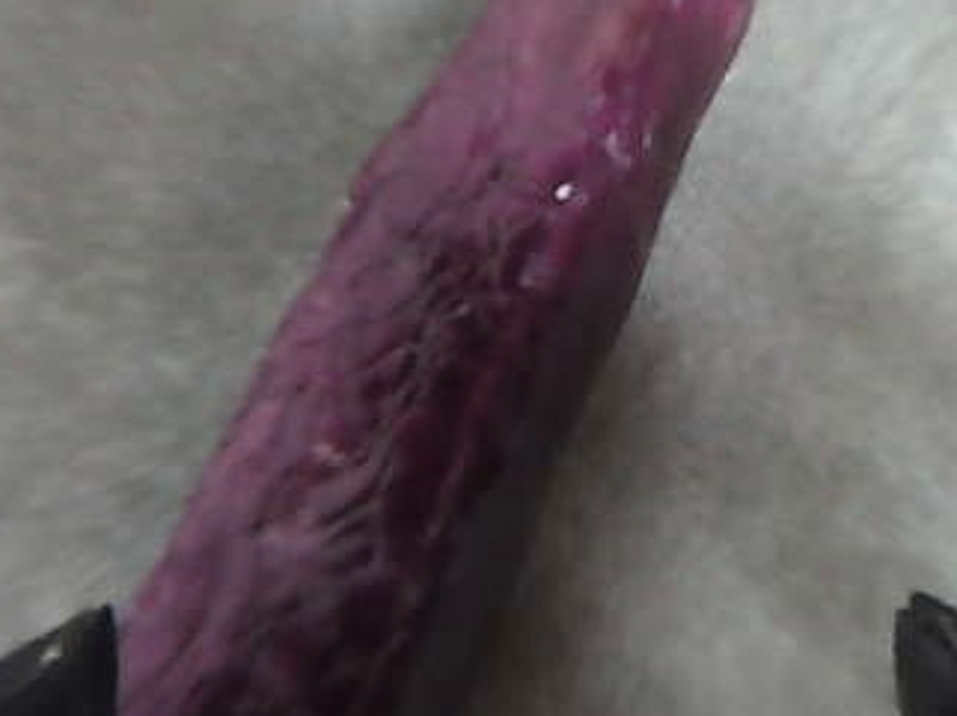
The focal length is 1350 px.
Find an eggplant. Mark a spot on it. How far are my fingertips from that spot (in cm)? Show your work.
Where the fingertips would meet: pixel (509, 646), depth ≈ 13.3 cm
Eggplant: pixel (429, 464), depth ≈ 15.3 cm
Ahead = object depth - fingertip depth = 15.3 - 13.3 = 2.0 cm
Right of the fingertips ≈ -0.9 cm
Down from the fingertips ≈ -1.7 cm
Straight-line distance = sqrt(ahead^2 + right^2 + down^2) = sqrt(2.0^2 + (-0.9)^2 + (-1.7)^2) = 2.8 cm
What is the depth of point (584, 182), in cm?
15.7
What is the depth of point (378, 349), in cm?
15.7
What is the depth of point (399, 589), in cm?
15.2
